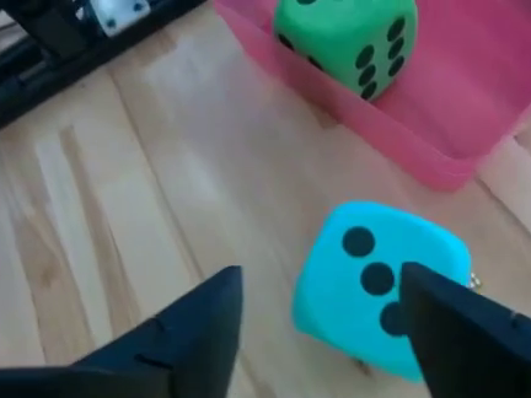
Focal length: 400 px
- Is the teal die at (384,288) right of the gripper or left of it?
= right
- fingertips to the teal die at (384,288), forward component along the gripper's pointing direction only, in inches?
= 3.2
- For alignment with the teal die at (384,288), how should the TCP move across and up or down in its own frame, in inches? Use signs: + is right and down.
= [1.4, 1.9]
